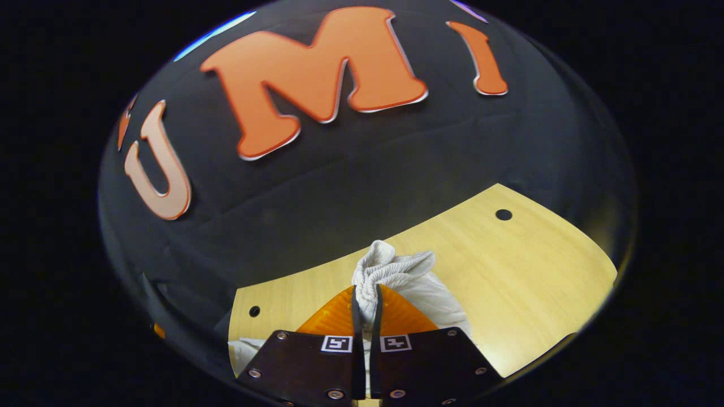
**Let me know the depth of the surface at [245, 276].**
435 millimeters

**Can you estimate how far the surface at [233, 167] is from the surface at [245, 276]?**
384 millimeters

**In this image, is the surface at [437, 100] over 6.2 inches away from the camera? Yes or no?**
Yes

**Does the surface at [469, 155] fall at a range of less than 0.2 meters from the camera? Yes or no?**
No

